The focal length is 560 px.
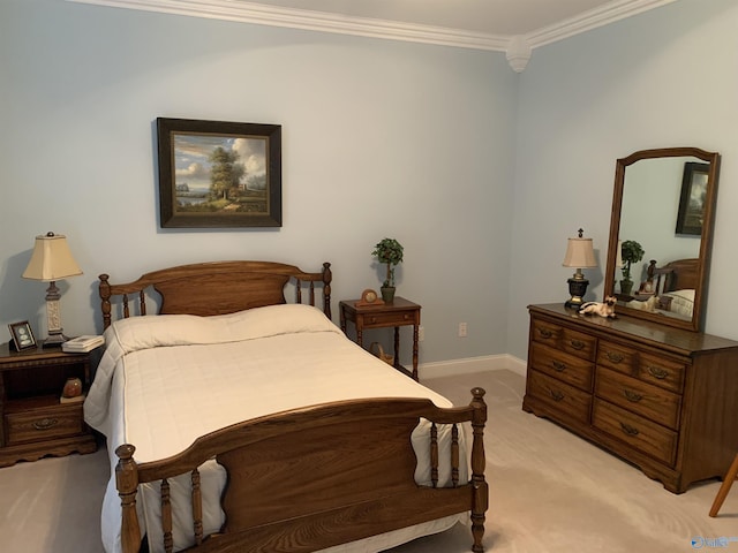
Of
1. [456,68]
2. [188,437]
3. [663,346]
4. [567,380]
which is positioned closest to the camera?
[188,437]

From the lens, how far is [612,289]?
3604 millimetres

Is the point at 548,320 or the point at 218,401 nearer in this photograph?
the point at 218,401

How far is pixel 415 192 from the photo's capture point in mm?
4262

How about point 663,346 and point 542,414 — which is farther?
point 542,414

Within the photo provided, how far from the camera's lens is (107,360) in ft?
9.98

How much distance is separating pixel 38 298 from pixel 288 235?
159cm

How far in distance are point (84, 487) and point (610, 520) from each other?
2.50 meters

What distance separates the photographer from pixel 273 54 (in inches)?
147

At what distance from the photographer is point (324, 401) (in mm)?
2355

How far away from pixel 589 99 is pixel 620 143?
1.41ft

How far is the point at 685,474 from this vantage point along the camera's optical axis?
108 inches

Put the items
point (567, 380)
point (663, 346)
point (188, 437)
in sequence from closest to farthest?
point (188, 437) < point (663, 346) < point (567, 380)

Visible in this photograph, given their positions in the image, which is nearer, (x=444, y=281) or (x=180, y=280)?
(x=180, y=280)

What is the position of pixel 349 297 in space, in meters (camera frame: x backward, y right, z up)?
(-4.16, -0.14, -0.16)

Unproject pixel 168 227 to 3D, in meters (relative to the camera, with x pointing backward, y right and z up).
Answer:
(-3.58, -1.28, 0.31)

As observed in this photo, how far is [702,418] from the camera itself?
273 cm

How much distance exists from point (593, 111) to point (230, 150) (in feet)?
8.04

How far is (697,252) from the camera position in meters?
3.08

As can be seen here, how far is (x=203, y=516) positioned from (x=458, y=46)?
3.67 meters

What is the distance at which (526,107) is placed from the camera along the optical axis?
14.5 ft

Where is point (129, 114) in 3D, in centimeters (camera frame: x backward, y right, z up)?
(-345, -147, 100)

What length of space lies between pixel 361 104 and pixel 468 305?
1793 mm
